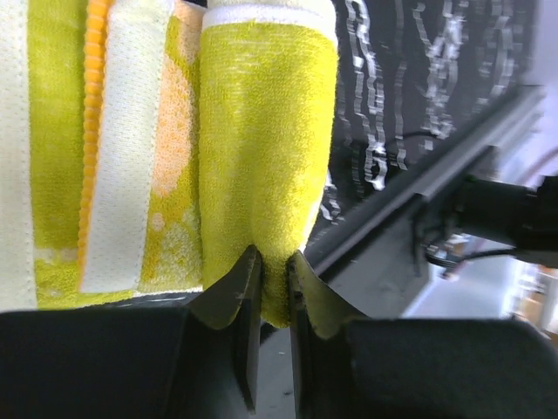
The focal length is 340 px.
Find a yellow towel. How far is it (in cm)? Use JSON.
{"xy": [268, 67], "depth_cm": 12.7}
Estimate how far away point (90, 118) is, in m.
0.119
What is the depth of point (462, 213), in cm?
36.6
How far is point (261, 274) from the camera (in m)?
0.129
